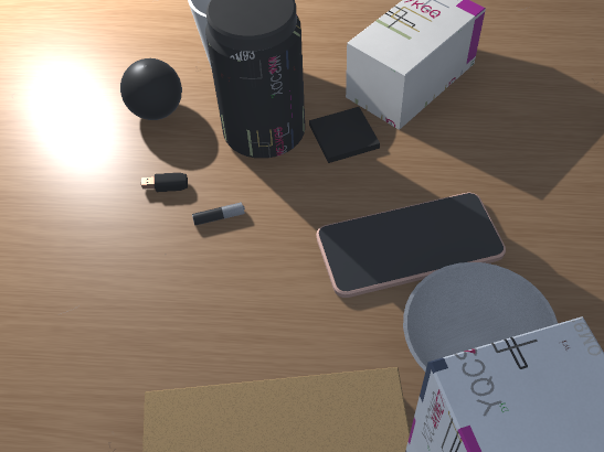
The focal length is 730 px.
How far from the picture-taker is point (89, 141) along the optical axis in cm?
69.6

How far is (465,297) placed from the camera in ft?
1.882

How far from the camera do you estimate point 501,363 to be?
0.722ft

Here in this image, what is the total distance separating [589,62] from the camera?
0.739 m

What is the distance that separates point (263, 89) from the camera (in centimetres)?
60.2

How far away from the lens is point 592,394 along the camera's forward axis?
21.3 centimetres

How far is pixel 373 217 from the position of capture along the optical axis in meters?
0.621

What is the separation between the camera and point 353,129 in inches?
26.96

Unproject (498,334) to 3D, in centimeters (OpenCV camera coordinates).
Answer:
(15.1, 8.4, 55.6)

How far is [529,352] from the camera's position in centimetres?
22.2
